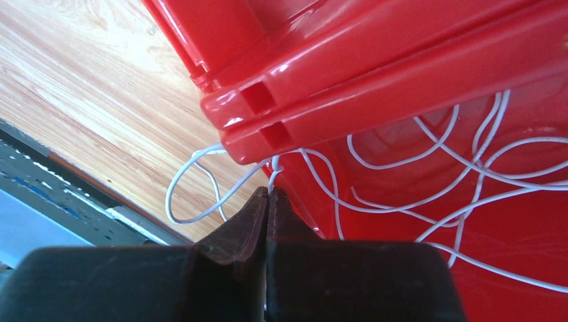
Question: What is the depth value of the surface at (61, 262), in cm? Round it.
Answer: 3 cm

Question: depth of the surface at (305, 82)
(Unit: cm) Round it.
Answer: 7 cm

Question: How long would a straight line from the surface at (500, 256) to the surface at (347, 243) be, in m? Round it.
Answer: 0.16 m

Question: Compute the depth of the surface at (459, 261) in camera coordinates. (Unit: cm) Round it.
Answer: 16 cm

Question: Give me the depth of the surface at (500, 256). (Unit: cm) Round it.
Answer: 15 cm

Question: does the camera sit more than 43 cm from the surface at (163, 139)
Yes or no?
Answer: no

